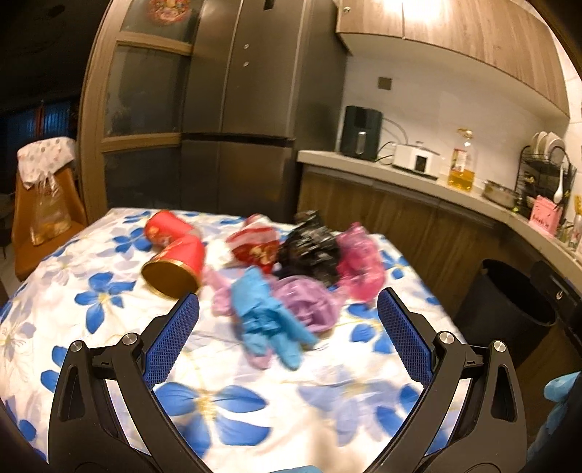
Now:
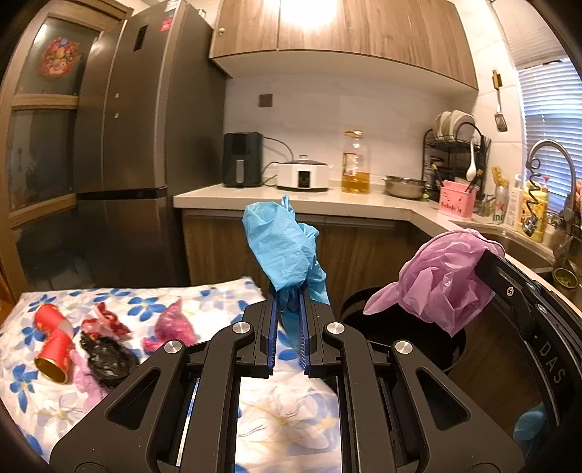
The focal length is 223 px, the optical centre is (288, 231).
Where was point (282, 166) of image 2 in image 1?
[401, 148]
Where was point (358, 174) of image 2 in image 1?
[465, 172]
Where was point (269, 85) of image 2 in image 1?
[389, 69]
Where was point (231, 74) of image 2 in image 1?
[353, 51]
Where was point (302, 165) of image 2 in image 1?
[420, 151]
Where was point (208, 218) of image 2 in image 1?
[331, 178]
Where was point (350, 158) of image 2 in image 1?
[460, 155]
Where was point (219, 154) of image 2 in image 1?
[336, 124]
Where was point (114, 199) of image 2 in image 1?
[231, 142]
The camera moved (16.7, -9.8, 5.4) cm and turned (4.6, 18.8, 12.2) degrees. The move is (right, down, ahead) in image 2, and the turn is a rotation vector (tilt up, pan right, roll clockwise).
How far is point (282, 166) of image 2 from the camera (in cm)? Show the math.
Match in image 1: (401, 148)
Lens distortion: too large to triangulate
Depth ≈ 107.0 cm
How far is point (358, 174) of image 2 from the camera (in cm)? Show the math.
Match in image 1: (465, 172)
Lens distortion: too large to triangulate
Depth ≈ 109.6 cm
